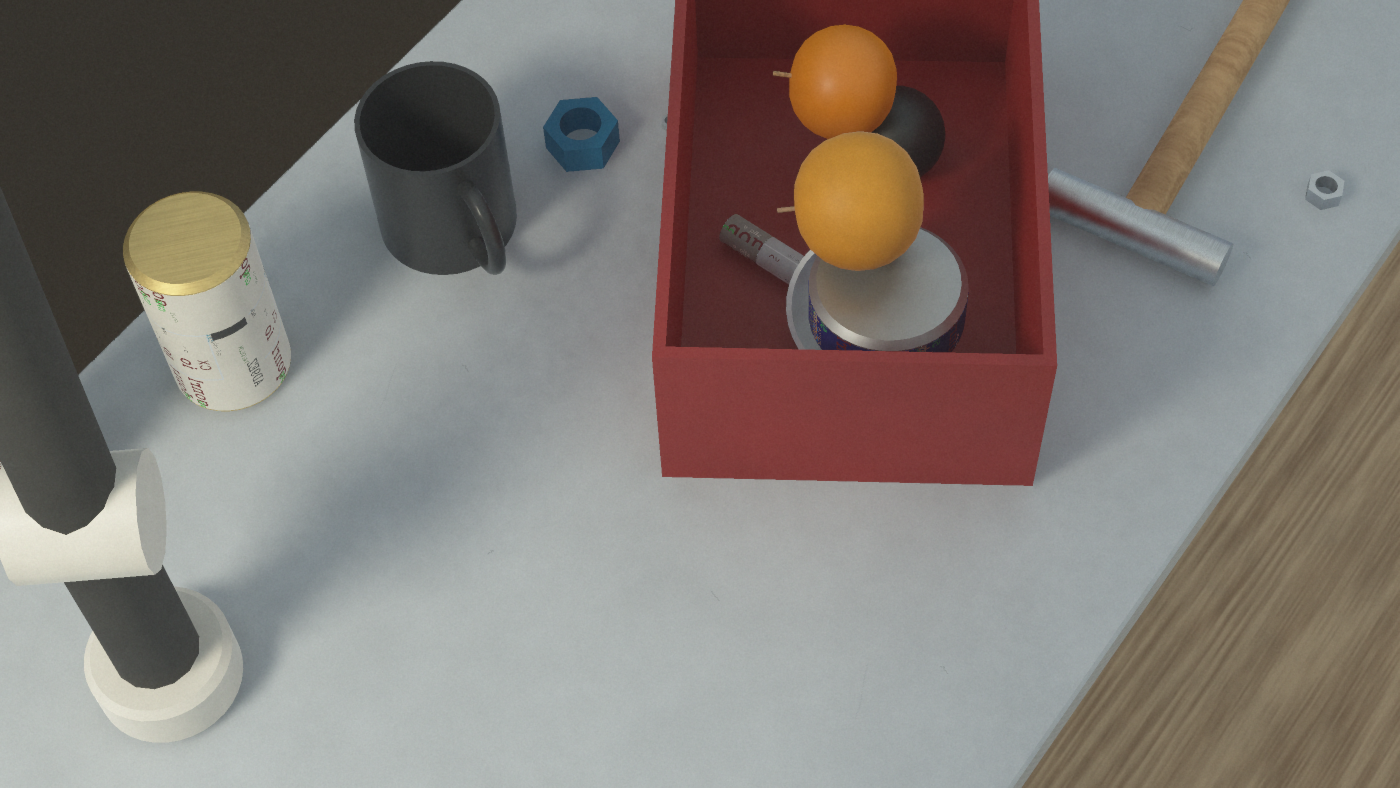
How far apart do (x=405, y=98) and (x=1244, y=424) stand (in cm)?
50.2

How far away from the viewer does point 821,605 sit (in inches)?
45.29

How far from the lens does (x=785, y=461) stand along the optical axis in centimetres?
117.4

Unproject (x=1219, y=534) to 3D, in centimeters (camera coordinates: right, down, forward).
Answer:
(47.1, 12.7, 199.5)

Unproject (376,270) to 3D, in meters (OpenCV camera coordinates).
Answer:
(-0.187, -0.071, 1.271)

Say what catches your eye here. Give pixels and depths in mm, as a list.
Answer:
- nut (578, 119): 1314 mm
- can (208, 300): 1131 mm

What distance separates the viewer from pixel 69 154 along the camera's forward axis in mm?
1633

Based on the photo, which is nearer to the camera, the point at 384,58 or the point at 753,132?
the point at 753,132

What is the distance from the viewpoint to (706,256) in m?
1.266

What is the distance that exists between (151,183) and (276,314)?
23.11 inches

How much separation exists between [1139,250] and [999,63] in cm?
16.3

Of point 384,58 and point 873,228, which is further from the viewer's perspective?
point 384,58

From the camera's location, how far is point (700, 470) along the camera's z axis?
1.186m

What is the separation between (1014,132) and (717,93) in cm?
18.5

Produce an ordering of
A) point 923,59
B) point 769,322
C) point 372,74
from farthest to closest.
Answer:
point 372,74 → point 923,59 → point 769,322

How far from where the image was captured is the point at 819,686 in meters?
1.126

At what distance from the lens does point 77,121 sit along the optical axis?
5.320 ft

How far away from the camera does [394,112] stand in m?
1.251
